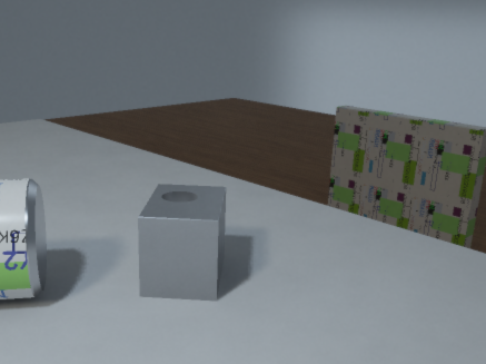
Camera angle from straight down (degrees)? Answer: 74 degrees
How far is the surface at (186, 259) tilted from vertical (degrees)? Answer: 0 degrees
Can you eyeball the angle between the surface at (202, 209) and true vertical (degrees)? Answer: 90 degrees
